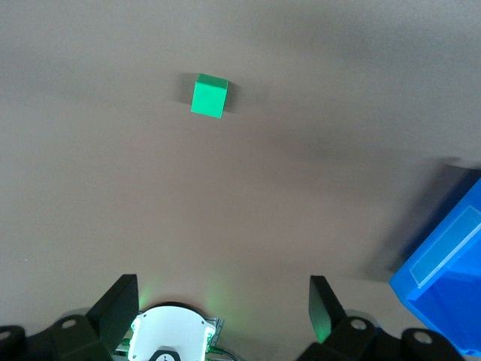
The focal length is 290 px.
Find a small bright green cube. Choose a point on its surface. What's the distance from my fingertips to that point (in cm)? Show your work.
Where the fingertips would meet: at (224, 293), depth: about 16.4 cm
Small bright green cube: at (211, 88), depth: about 31.5 cm
Forward = object depth - fingertip depth = 31.5 - 16.4 = 15.1 cm
Right of the fingertips: about -2.3 cm
Down from the fingertips: about -16.5 cm
Straight-line distance = sqrt(forward^2 + right^2 + down^2) = sqrt(15.1^2 + (-2.3)^2 + (-16.5)^2) = 22.5 cm
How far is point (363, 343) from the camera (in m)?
0.095
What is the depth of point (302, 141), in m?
0.386
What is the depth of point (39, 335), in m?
0.106
